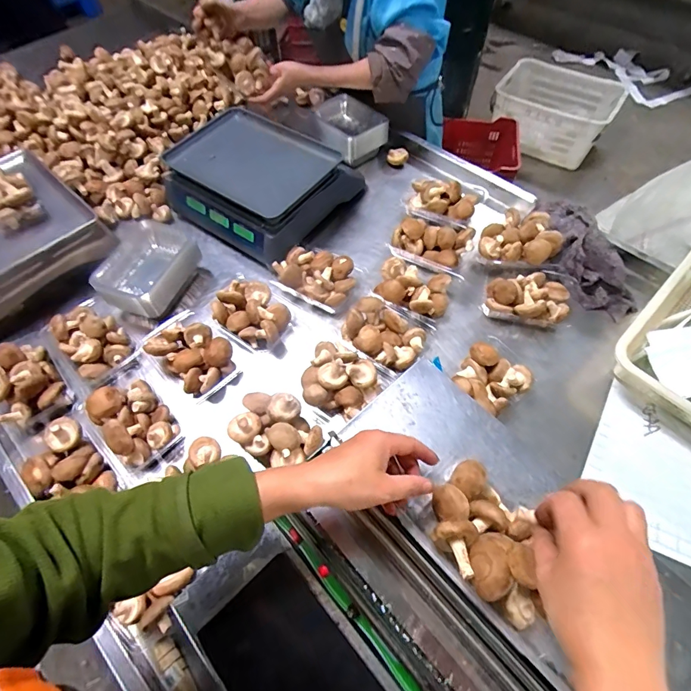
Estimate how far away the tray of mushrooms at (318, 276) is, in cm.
82.1
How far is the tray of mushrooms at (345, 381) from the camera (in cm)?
70.2
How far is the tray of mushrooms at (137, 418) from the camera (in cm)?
67.2
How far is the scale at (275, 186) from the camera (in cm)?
92.1
